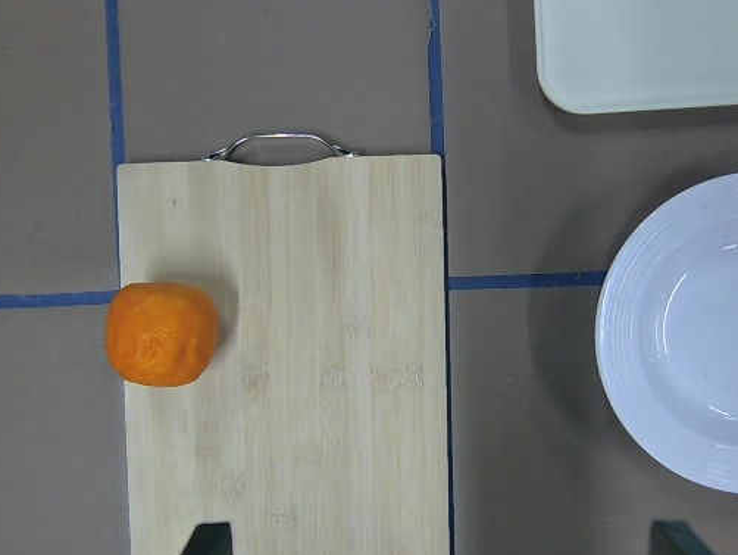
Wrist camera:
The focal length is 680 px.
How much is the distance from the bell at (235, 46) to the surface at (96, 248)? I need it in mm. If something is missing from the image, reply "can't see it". can't see it
